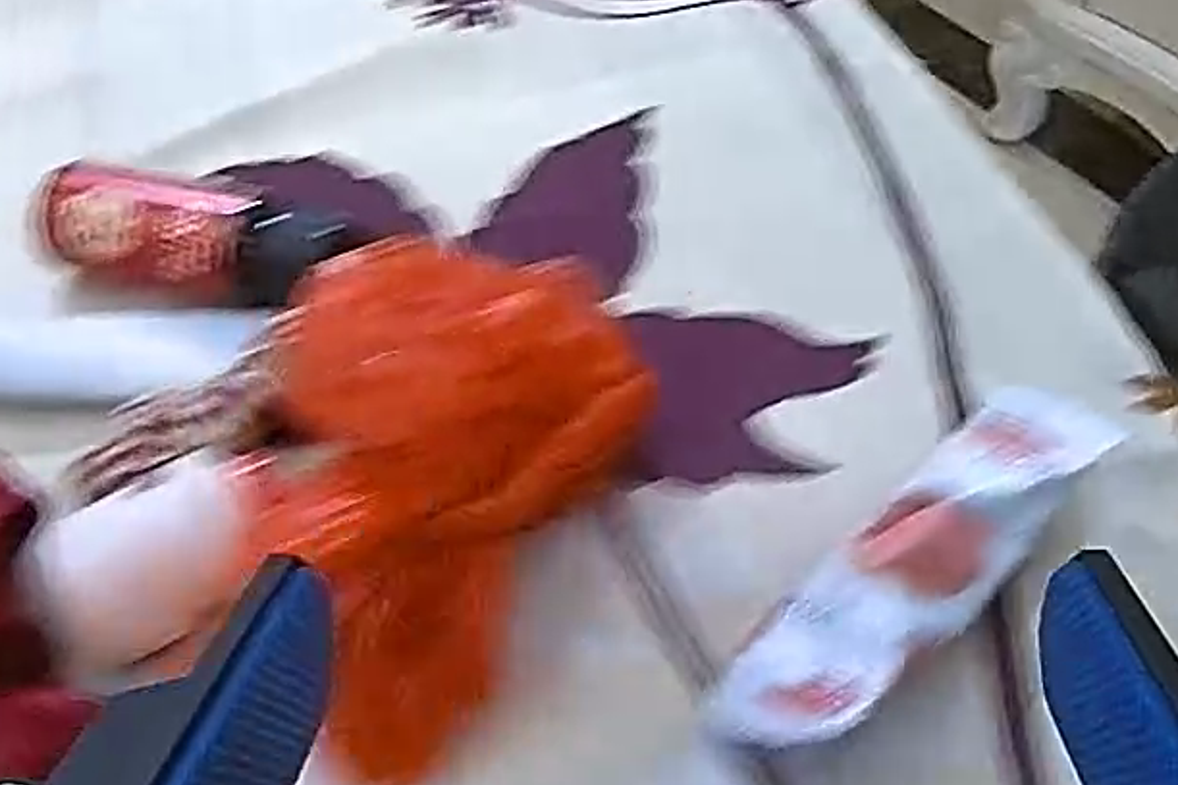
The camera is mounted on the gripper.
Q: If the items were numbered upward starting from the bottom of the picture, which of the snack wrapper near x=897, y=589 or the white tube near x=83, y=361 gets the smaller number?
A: the snack wrapper
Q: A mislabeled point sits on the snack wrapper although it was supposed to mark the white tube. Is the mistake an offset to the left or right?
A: right
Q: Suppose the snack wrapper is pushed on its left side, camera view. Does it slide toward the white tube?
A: no
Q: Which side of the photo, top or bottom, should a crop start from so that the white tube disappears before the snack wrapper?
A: top
